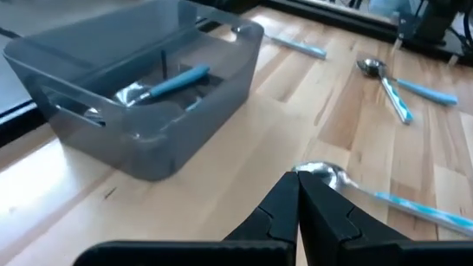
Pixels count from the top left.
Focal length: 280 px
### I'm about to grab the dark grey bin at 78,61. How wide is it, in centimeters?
My estimate is 19.1 centimeters.

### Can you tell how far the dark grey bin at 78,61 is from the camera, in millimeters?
271 millimeters.

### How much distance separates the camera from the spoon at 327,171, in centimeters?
I'd estimate 25.9 centimeters.

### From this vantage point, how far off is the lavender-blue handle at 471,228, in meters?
That's 0.233 meters.

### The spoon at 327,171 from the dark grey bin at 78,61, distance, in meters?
Around 0.262 meters, point to point.

